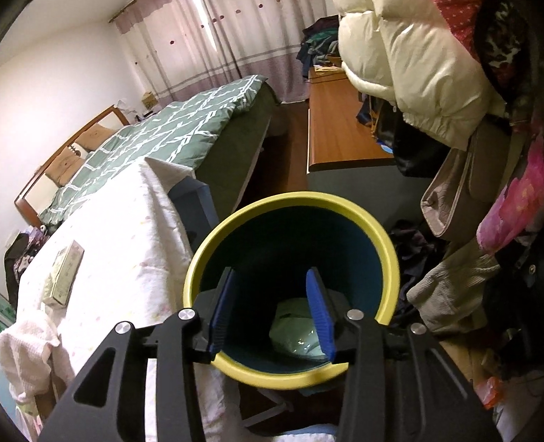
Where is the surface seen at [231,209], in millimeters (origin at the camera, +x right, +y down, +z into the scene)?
(-198, -59, 1059)

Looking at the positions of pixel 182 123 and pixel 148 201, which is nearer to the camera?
pixel 148 201

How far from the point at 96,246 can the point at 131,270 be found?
14.0cm

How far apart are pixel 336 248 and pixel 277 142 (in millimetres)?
1886

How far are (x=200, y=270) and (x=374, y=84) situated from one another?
345 mm

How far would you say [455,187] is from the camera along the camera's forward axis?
0.631ft

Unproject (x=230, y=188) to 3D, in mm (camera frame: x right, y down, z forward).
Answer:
(-208, -163, 1055)

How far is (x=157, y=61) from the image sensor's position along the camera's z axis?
7.319 ft

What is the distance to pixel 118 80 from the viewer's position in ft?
7.087

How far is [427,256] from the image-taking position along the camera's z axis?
494 millimetres

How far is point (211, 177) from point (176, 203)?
40.7 cm

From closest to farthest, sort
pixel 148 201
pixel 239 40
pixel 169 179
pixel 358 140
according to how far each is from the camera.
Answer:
1. pixel 148 201
2. pixel 169 179
3. pixel 358 140
4. pixel 239 40

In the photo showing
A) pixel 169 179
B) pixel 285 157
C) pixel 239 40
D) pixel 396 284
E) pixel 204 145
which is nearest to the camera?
pixel 396 284

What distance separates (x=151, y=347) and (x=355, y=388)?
7.1cm

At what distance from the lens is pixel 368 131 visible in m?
0.595

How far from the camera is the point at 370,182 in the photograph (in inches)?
21.41

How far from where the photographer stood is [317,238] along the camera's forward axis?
31.7 centimetres

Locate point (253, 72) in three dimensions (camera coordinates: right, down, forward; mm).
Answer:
(-236, -1950, 2351)

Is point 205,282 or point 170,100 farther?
point 170,100

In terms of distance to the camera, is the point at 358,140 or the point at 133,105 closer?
the point at 358,140

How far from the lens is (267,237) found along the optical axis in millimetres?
325

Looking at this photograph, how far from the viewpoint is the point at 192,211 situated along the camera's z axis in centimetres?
57.8

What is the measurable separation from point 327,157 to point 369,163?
4.58 inches
